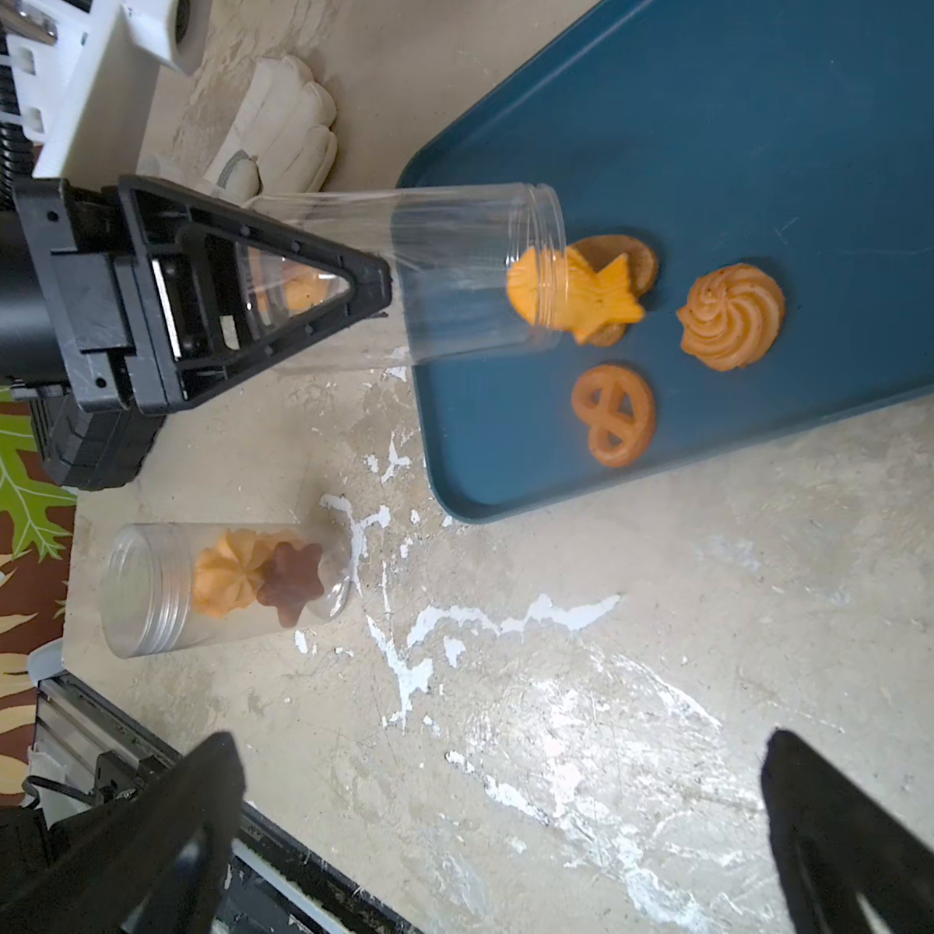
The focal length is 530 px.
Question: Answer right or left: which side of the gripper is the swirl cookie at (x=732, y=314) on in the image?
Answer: Right.

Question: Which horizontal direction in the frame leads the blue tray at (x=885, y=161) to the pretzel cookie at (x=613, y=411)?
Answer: Left.

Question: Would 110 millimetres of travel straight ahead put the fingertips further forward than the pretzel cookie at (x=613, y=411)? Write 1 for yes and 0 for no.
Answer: 0

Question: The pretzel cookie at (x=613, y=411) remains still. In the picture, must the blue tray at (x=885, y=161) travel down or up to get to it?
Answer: Down.

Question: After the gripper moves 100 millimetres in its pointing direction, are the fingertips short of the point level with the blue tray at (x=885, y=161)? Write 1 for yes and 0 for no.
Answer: 1

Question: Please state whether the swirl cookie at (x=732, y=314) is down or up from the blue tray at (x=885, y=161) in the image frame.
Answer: Down.

